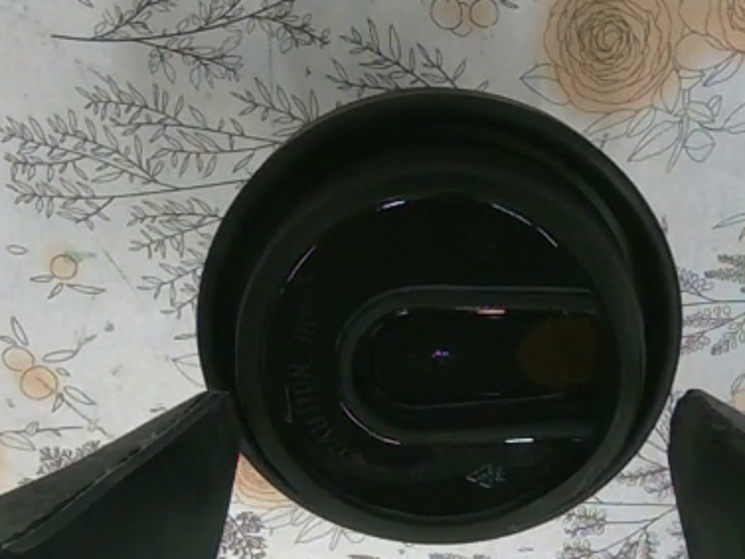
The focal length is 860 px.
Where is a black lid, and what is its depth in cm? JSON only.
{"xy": [437, 307], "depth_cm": 13.9}
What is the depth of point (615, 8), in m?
0.244
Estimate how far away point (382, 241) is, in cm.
13.6
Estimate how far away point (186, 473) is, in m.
0.123
